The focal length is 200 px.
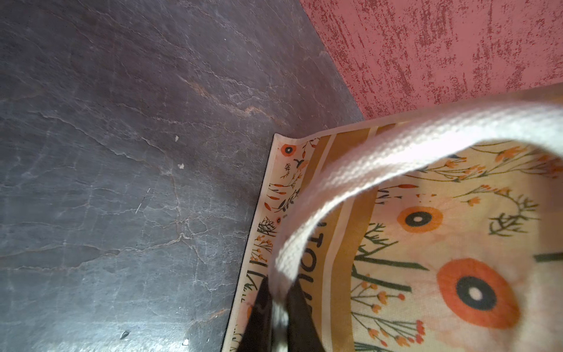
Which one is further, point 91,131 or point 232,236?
point 232,236

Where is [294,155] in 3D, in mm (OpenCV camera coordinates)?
(25, -28, 318)

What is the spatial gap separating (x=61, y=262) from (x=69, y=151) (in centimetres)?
8.2

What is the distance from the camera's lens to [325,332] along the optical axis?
160 millimetres

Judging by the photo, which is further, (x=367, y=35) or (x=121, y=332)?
(x=367, y=35)

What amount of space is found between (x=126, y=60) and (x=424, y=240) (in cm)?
30.4

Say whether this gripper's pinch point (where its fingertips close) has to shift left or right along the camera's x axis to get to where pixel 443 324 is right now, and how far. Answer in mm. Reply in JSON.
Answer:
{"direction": "right", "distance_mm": 105}

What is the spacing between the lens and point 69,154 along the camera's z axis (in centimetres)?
16.1

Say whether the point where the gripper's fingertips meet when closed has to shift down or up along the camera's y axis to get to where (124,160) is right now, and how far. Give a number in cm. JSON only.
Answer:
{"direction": "up", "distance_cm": 6.4}

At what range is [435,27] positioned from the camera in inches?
15.62

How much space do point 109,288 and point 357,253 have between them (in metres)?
0.222

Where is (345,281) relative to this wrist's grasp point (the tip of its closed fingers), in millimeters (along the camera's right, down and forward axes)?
(57, 34, 74)

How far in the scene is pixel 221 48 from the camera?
268mm

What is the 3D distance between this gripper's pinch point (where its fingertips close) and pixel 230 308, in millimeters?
210

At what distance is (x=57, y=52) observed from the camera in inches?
6.28

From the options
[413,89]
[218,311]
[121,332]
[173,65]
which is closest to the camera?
[121,332]

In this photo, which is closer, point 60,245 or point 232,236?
point 60,245

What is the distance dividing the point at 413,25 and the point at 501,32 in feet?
0.501

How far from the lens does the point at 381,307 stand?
0.146 metres

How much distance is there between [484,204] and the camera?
0.466 ft

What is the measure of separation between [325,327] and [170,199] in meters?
0.188

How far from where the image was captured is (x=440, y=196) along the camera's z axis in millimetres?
162

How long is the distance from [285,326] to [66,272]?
0.625ft

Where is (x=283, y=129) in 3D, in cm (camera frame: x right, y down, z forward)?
(0.7, -7.5, 35.0)

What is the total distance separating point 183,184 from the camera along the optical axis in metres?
0.225

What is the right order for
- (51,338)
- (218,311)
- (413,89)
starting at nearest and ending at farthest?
(51,338) < (218,311) < (413,89)

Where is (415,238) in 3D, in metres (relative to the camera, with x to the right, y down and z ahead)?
(0.109, 0.047, 0.157)
